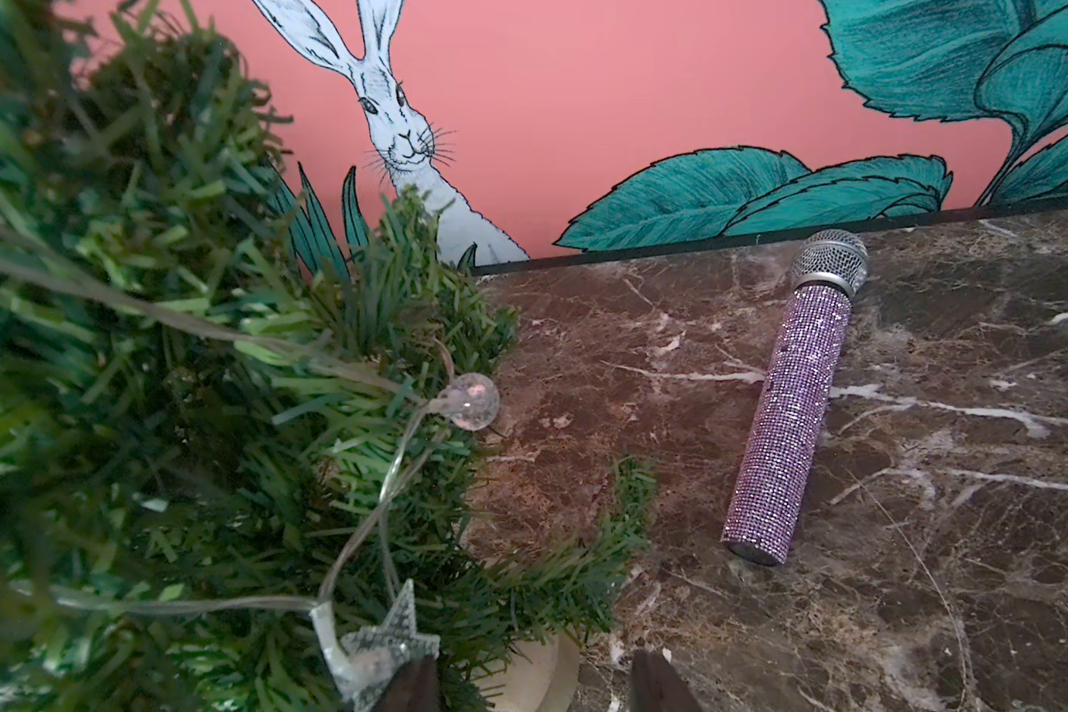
Question: hey, in this photo is the star light at x=390, y=641 on the left or right side of the glittery pink microphone at x=788, y=408?
Answer: left

Question: To bring the star light at x=390, y=641 over to the glittery pink microphone at x=788, y=408, does the robot need to move it down or up in the image?
Answer: up

Question: Look at the glittery pink microphone at x=788, y=408. Is the star light at x=390, y=641 closer to the camera than that, or farther?
Answer: closer

